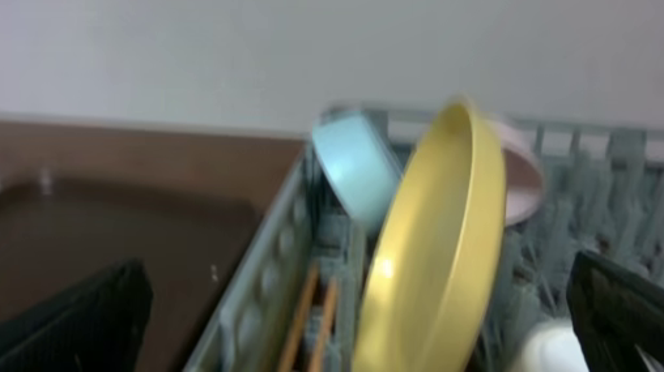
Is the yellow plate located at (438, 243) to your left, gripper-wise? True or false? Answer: false
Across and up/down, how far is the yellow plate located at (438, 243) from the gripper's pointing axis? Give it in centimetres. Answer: right by 6 cm and down by 12 cm
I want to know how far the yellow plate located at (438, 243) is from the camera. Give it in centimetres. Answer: roughly 29 cm
